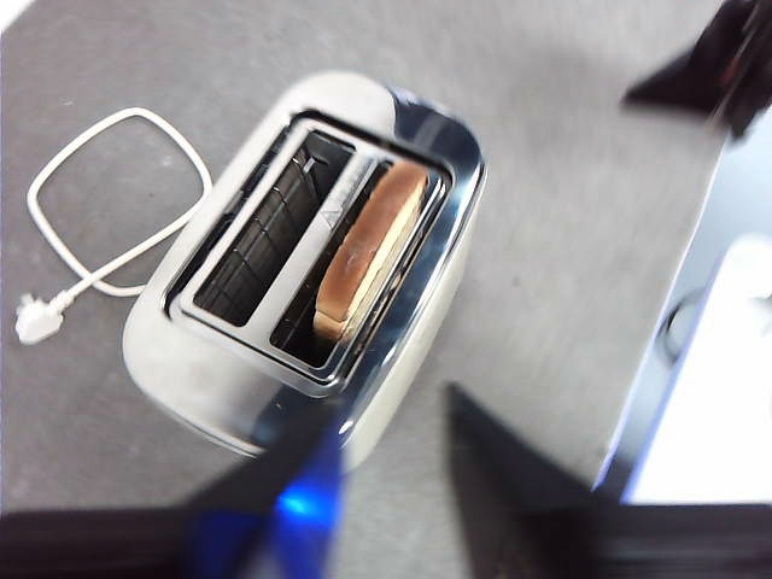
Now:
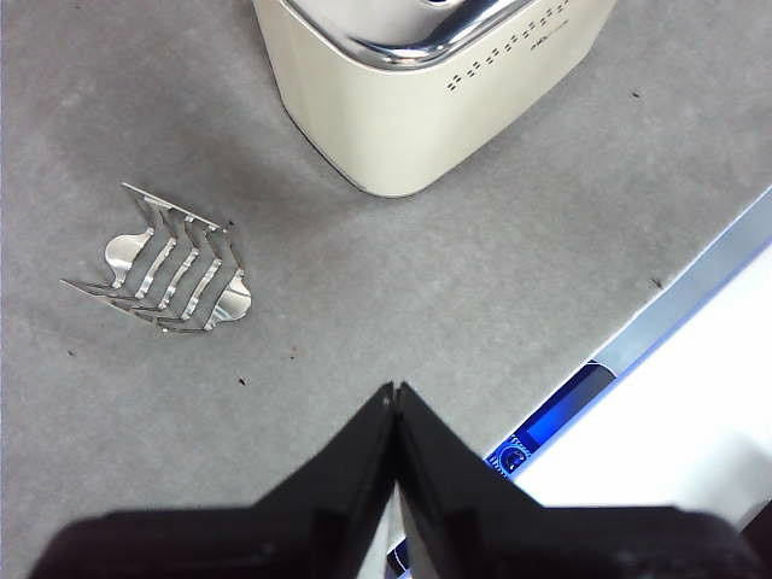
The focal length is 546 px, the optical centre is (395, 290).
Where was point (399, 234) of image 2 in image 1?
[363, 496]
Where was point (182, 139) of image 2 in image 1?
[135, 481]
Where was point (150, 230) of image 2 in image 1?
out of view
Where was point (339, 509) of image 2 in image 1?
on the gripper
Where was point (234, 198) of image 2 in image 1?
hidden
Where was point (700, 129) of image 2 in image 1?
[581, 294]
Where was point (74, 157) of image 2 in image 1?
hidden
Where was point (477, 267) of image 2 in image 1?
[442, 500]
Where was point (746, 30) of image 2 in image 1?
[585, 189]
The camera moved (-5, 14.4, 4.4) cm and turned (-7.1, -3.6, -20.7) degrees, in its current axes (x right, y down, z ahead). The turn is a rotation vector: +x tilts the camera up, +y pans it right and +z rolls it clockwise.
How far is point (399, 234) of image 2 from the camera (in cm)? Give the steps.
In image 1: (363, 496)
Lens distortion: small
With the camera's turn undone = (363, 496) rotated by (7.1, 3.6, 20.7) degrees = (341, 405)
Disparity in y = 405 - 234 = 171 px
Pixels from centre = 405 - 290 = 115 px
Depth = (focal length * move down - pixels from centre * move ahead) / disparity = (546 * 14.4 - 115 * 4.4) / 171 = (7862.4 - 506) / 171 = 7356.4 / 171 = 43.0 cm
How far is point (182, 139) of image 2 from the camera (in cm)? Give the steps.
In image 1: (135, 481)
Lens distortion: small
With the camera's turn undone = (135, 481) rotated by (7.1, 3.6, 20.7) degrees = (145, 313)
Disparity in y = 313 - 139 = 174 px
Pixels from centre = 313 - 290 = 23 px
Depth = (focal length * move down - pixels from centre * move ahead) / disparity = (546 * 14.4 - 23 * 4.4) / 174 = (7862.4 - 101.2) / 174 = 7761.2 / 174 = 44.6 cm
